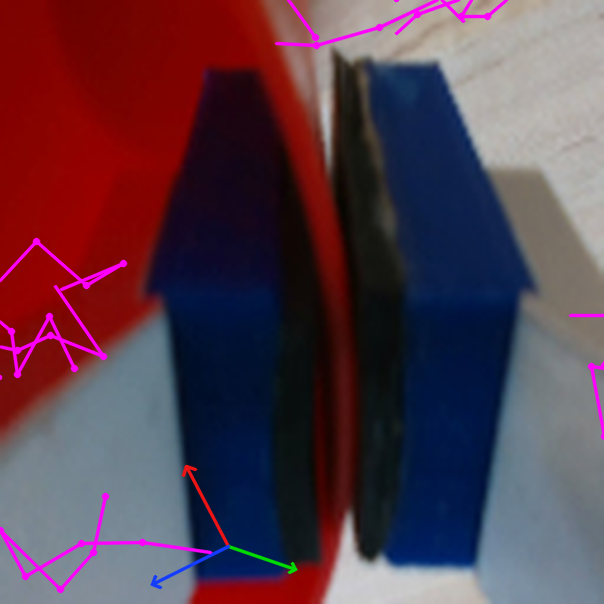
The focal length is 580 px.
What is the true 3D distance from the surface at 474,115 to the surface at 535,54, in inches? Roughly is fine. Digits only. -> 1
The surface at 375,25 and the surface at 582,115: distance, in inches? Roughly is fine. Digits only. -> 4
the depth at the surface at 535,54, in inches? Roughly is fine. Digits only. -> 9
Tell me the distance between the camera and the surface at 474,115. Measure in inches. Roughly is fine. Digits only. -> 9
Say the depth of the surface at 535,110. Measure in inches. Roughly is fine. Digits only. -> 9
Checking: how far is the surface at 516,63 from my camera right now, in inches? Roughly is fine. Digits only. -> 9
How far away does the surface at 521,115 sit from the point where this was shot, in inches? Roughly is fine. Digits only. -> 9
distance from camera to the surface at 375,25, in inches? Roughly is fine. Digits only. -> 9
